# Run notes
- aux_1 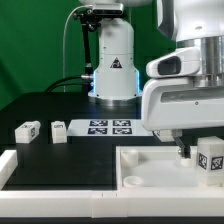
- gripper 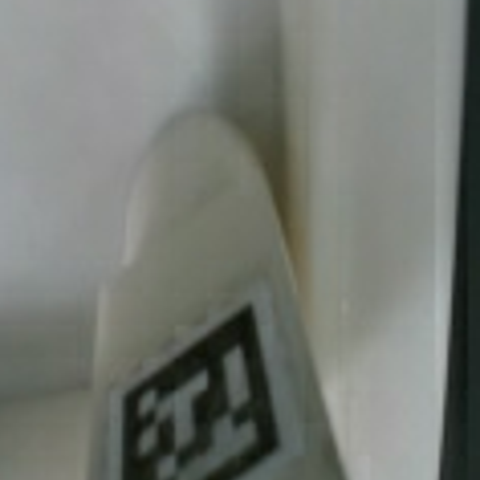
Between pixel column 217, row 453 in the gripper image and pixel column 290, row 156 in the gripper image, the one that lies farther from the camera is pixel column 290, row 156 in the gripper image.
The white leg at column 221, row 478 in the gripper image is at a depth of 0.073 metres.
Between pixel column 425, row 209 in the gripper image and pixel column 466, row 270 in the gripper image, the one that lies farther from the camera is pixel column 466, row 270 in the gripper image.
